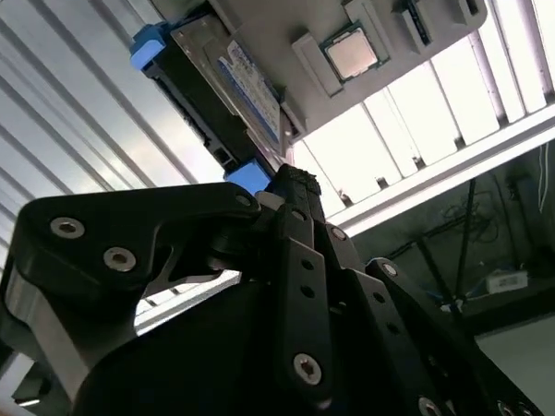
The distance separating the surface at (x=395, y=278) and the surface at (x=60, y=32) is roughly 33 cm.
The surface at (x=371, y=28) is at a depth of 28 cm.
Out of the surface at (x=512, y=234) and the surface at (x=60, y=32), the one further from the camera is the surface at (x=512, y=234).
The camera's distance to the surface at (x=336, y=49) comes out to 29 cm.
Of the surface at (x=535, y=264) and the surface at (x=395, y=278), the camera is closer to the surface at (x=395, y=278).
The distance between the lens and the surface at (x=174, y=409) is 6 cm.
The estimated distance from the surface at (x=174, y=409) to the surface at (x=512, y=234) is 164 cm.
